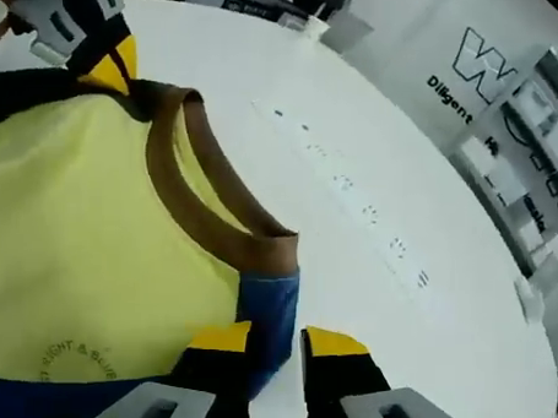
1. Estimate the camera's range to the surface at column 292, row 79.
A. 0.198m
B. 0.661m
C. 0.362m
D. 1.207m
C
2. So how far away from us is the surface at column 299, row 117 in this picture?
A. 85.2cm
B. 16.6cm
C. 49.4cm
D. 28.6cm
D
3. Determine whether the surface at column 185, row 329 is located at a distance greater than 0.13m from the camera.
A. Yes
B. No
B
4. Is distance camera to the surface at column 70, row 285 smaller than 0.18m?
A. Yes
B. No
A
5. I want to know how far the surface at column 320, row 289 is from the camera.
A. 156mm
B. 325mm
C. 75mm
A
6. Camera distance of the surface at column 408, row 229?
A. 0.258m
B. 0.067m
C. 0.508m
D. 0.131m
A
